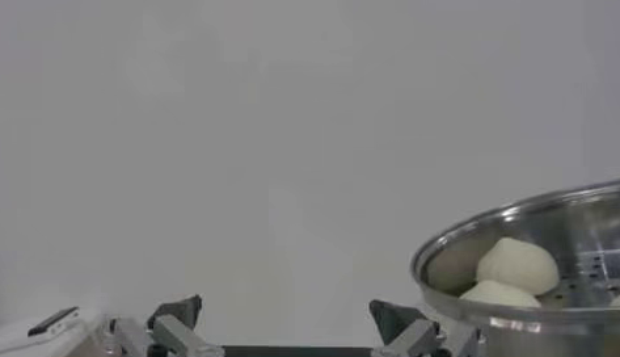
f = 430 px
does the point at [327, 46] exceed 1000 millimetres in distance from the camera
No.
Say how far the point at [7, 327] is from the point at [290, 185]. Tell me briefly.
536 millimetres or so.
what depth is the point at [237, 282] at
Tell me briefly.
Around 689 millimetres.
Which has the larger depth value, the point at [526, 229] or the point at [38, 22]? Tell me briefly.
the point at [38, 22]
